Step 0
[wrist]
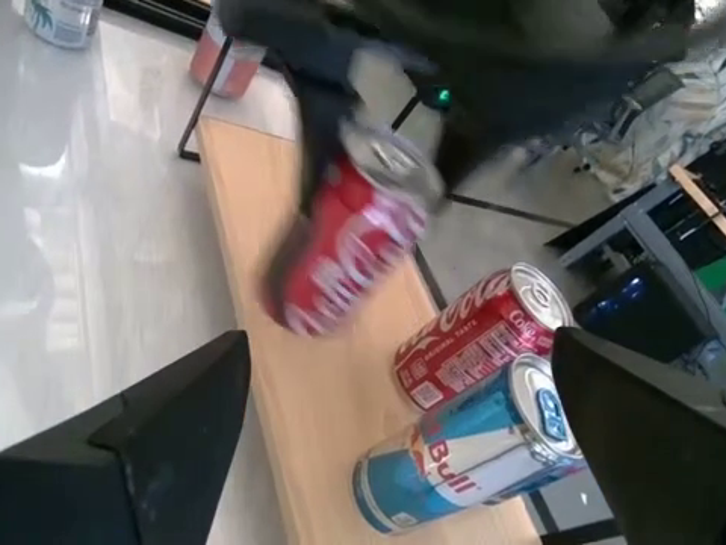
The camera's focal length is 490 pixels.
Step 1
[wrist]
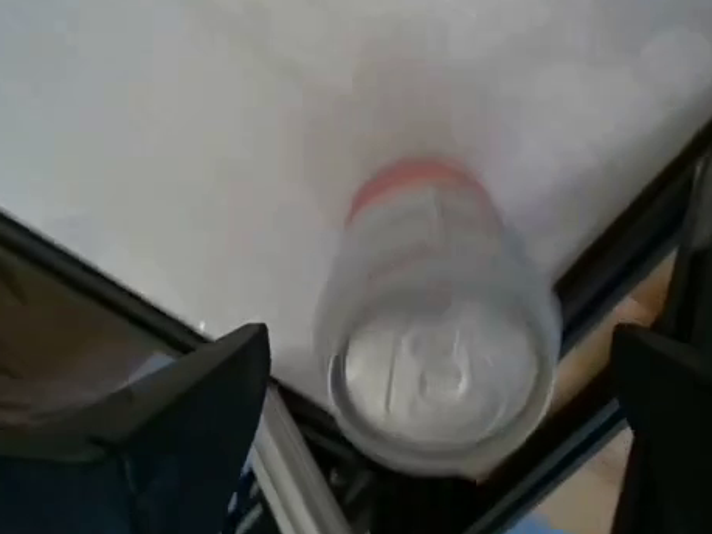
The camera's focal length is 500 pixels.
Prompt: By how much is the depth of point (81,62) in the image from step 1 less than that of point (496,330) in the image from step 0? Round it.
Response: 3 inches

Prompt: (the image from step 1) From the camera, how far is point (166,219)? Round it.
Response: 10 inches

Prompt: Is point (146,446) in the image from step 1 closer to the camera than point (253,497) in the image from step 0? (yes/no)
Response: Yes

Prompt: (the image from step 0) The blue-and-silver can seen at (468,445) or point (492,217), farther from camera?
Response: Point (492,217)

